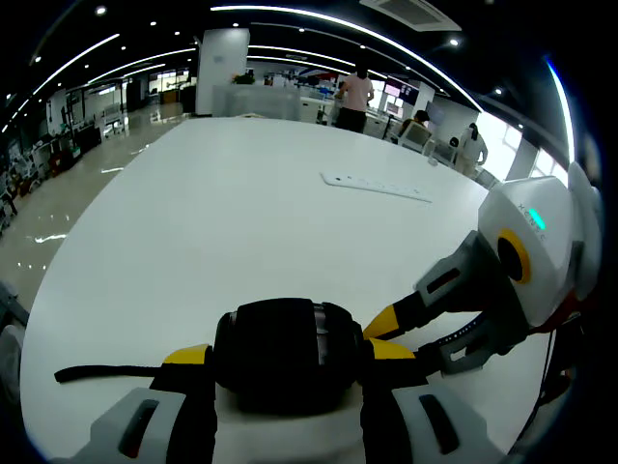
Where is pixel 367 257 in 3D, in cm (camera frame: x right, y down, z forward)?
(8.6, 1.6, 24.1)

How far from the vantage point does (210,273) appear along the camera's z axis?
186mm

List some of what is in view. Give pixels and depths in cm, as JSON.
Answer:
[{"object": "black tape measure", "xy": [284, 356], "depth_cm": 7.3}]

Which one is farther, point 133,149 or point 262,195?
point 133,149

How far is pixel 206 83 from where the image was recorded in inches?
125.79

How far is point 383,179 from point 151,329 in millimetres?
515

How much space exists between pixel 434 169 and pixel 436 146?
138.94 inches

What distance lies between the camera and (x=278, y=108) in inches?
32.35

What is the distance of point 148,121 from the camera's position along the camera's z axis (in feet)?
9.917

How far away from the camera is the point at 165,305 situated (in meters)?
0.151

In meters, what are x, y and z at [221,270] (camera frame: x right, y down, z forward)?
(-0.075, 0.025, 0.191)

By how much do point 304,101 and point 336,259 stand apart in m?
3.053

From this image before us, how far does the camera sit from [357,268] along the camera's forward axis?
0.742ft

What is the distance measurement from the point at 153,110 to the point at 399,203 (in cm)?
573.2

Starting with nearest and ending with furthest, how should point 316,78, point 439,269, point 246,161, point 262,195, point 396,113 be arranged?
point 439,269, point 262,195, point 246,161, point 396,113, point 316,78

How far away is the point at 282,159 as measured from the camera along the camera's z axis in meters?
0.406

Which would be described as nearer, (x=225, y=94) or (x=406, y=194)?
(x=406, y=194)

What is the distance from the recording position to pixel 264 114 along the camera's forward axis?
0.811m
